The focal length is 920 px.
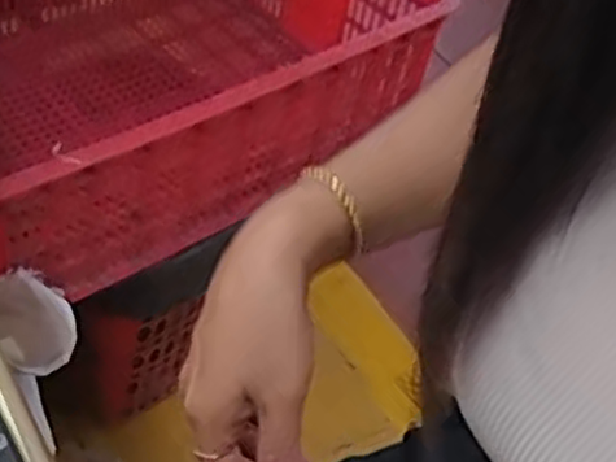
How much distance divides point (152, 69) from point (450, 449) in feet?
2.681

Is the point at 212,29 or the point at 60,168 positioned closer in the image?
the point at 60,168

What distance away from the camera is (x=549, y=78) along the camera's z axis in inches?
8.87

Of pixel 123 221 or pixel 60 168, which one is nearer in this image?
pixel 60 168

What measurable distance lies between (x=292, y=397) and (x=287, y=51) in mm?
845

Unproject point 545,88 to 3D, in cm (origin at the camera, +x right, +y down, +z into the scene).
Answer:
(5.6, -3.3, 22.8)

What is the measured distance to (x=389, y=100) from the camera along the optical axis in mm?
1052

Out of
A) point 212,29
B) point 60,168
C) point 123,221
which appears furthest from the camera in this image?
point 212,29

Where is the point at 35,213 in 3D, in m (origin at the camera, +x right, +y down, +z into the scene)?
(-0.226, -0.015, 0.750)

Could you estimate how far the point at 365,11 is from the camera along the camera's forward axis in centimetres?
114.0

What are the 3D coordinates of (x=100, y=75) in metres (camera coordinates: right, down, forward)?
(-0.258, -0.192, 1.139)

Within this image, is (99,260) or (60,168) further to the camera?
(99,260)

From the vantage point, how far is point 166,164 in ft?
2.869

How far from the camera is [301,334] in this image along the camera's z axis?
0.421 metres

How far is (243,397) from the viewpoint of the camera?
16.46 inches

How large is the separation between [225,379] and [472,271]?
184 millimetres

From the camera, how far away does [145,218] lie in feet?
2.936

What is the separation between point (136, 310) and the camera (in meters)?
1.027

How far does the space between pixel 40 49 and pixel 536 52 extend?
102.2cm

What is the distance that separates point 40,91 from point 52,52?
0.070 m

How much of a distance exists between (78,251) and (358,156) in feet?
1.553

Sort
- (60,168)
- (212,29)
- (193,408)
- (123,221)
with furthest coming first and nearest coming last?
(212,29) → (123,221) → (60,168) → (193,408)

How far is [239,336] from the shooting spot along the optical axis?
0.411 m
